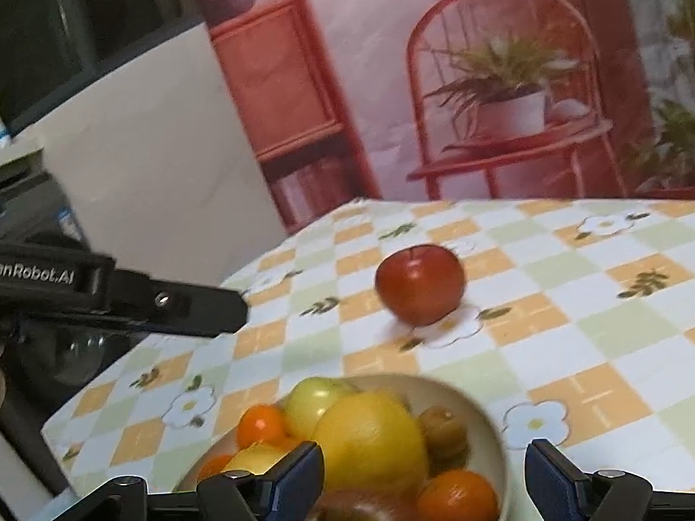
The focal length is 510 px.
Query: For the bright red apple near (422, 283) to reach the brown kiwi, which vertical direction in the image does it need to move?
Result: Down
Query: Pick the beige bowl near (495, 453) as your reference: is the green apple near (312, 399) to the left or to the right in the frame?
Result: Left
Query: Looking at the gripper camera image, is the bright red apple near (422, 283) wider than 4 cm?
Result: Yes
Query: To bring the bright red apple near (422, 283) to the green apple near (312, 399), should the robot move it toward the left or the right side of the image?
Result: Left
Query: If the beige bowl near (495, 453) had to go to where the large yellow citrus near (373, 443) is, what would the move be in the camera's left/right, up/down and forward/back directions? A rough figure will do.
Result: 6 cm to the left, then 1 cm up, then 1 cm back
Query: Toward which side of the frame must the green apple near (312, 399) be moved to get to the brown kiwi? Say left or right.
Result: Right
